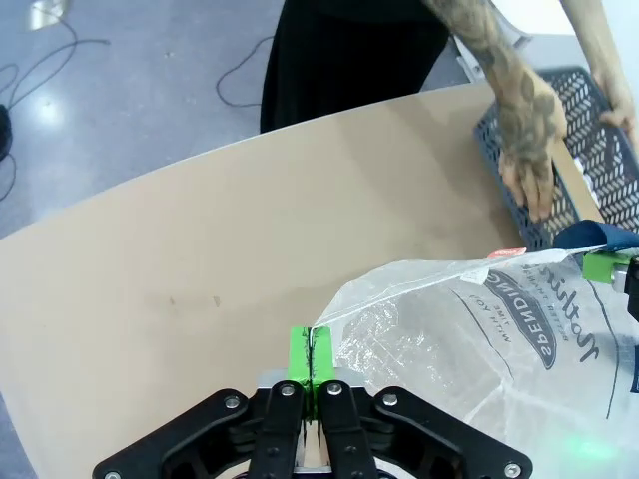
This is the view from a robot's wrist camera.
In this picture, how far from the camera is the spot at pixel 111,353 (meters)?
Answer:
0.383 meters from the camera.
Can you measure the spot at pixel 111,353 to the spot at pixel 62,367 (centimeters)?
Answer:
I get 8.1 centimeters.
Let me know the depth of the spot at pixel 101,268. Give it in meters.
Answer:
Close to 0.402 meters.
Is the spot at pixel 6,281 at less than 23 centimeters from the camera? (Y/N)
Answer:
N
